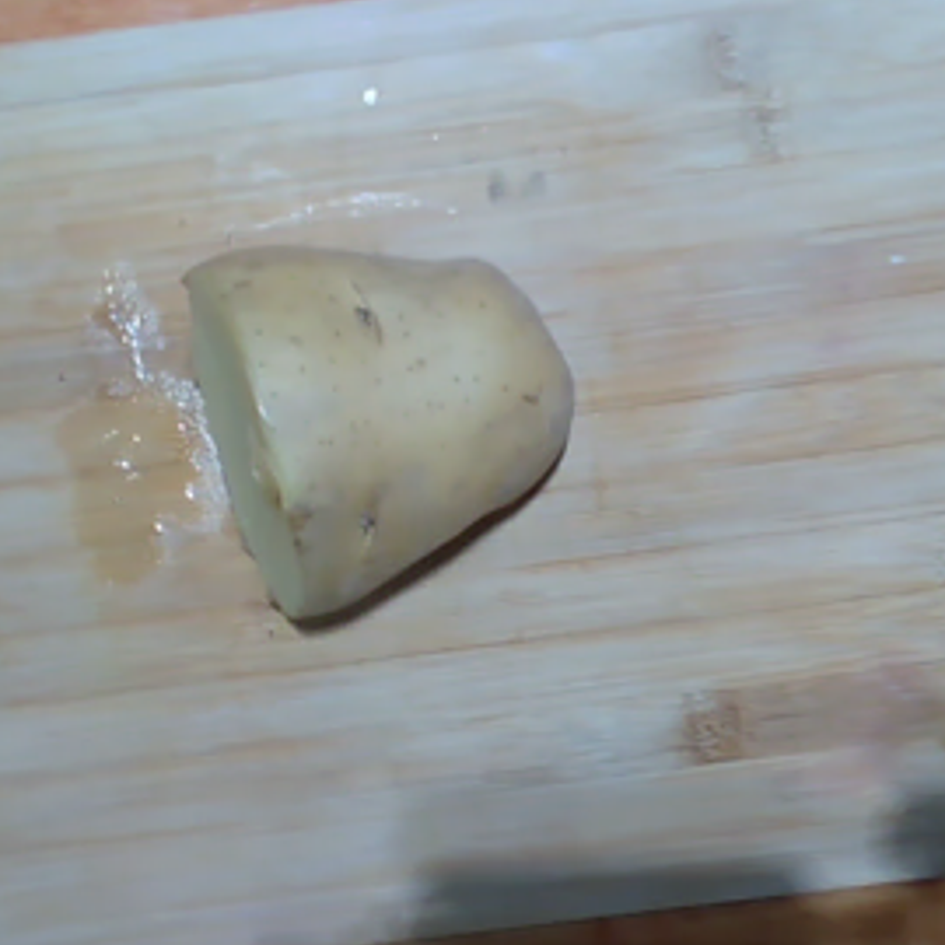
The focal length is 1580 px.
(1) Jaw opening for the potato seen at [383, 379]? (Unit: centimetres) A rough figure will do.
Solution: 8 centimetres
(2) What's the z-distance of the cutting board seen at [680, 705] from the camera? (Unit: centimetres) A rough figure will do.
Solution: 41 centimetres
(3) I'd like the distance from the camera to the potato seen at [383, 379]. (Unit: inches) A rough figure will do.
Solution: 14 inches
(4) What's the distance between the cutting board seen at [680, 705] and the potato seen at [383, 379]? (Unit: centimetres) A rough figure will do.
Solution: 12 centimetres
